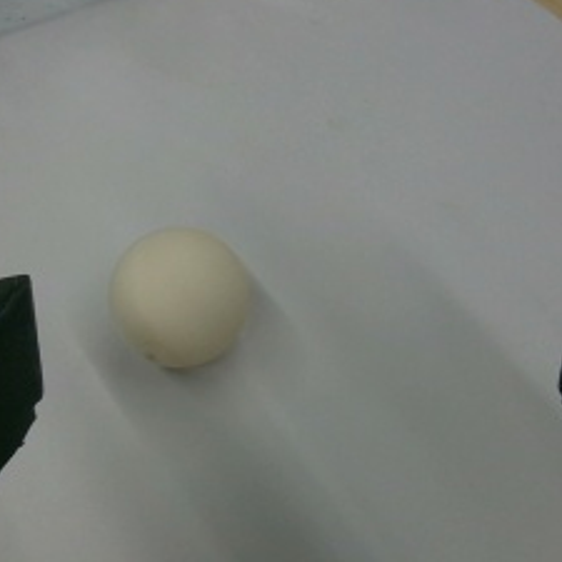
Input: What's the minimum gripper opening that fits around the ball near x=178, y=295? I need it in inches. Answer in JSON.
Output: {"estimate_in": 1.5}
